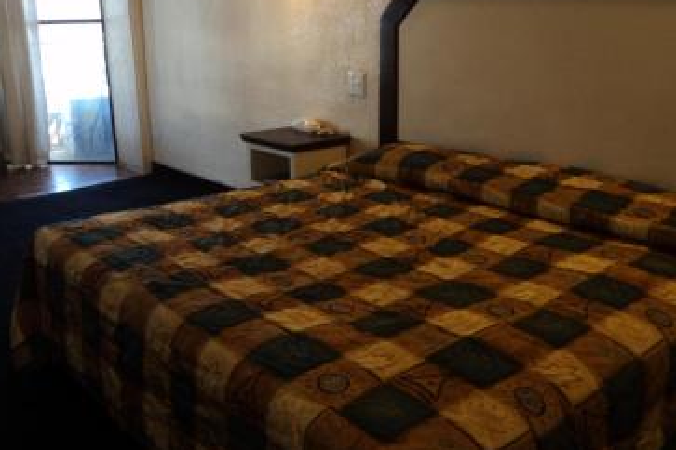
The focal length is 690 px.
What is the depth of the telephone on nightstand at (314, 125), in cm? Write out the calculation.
Endpoints: (292, 123), (337, 128)
Physical size ~ 24.3 cm
Size in the image = sqrt((337 - 292)**2 + (128 - 123)**2) = 45 px
Depth = focal length * physical size / size in the image = 690 * 24.3 / 45 = 372.6 cm
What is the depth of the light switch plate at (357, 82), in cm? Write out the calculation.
Endpoints: (356, 69), (357, 98)
Physical size ~ 14.5 cm
Size in the image = sqrt((357 - 356)**2 + (98 - 69)**2) = 29 px
Depth = focal length * physical size / size in the image = 690 * 14.5 / 29 = 345.0 cm
